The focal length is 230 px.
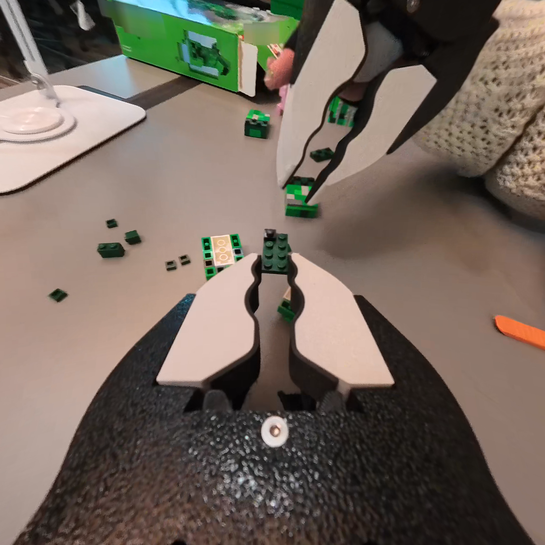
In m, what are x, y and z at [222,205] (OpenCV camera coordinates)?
(-0.054, -0.072, 0.245)

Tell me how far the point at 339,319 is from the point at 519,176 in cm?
29.8

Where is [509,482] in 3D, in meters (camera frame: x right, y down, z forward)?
(0.140, 0.124, 0.135)

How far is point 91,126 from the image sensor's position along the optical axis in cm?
29.5

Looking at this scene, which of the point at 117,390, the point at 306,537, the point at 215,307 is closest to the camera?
the point at 306,537

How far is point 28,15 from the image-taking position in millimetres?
1837

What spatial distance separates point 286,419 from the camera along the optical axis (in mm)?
52

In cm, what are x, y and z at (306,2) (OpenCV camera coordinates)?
(1.7, -13.3, 11.3)

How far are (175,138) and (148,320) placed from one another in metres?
0.26

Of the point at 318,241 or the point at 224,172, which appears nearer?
the point at 318,241

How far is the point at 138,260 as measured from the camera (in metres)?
0.20

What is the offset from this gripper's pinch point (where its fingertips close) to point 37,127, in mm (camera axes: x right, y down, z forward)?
(-273, -160, 122)

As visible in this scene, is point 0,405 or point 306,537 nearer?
point 306,537

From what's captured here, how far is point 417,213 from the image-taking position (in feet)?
0.89

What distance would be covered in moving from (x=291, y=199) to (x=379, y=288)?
0.400 feet

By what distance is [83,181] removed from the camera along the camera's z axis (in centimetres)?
24.2

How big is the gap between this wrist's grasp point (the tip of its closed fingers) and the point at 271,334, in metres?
0.06

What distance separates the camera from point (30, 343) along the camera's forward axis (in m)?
0.15

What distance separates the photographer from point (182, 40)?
0.39 m

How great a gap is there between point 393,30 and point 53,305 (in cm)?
27.7

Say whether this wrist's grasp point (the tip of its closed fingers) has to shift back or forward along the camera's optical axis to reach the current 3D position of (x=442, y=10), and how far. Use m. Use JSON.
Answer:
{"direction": "back", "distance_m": 0.033}

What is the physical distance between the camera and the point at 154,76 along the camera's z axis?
41.7 centimetres

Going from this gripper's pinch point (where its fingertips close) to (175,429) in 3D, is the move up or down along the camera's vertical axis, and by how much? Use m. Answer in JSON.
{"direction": "down", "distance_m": 0.043}

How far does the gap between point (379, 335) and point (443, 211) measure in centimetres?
28.2

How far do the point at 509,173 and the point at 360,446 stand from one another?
1.097 feet

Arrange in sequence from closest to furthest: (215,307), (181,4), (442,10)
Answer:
(215,307)
(442,10)
(181,4)

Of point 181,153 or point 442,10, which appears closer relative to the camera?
point 442,10
